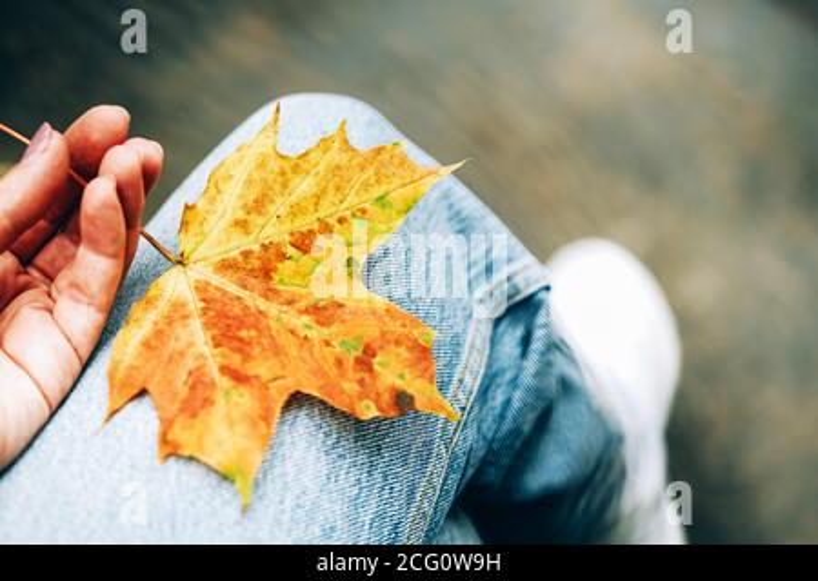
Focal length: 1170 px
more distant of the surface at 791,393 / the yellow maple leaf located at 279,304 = surface at 791,393
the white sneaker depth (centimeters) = 71.8
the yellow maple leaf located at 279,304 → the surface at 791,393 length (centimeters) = 51.5
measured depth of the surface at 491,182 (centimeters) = 85.3
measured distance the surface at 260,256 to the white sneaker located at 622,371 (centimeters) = 33.9
